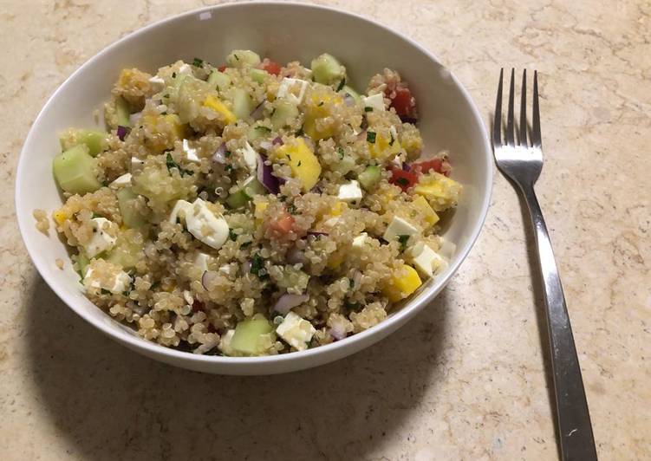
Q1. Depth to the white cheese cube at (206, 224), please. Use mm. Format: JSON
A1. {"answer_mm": 396}

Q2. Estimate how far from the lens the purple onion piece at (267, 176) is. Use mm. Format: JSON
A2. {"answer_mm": 409}

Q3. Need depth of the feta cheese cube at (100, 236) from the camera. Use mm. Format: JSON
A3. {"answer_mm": 409}

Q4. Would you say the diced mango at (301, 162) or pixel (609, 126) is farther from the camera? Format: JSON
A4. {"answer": "pixel (609, 126)"}

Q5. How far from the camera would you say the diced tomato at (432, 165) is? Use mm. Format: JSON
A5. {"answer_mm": 447}

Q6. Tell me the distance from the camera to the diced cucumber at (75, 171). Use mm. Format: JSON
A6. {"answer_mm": 427}

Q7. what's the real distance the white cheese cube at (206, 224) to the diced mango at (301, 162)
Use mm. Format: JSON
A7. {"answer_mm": 53}

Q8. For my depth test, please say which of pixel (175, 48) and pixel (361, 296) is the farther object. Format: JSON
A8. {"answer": "pixel (175, 48)"}

